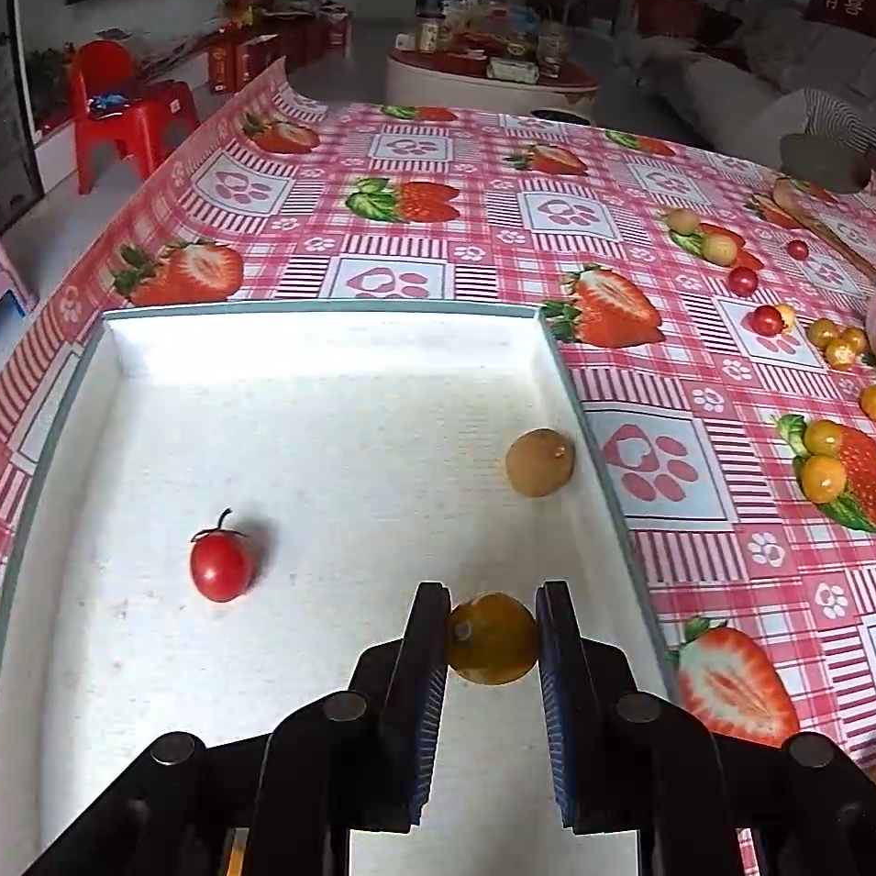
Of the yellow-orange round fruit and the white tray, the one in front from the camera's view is the yellow-orange round fruit.
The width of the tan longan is 1.1 inches.
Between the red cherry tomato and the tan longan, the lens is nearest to the red cherry tomato.
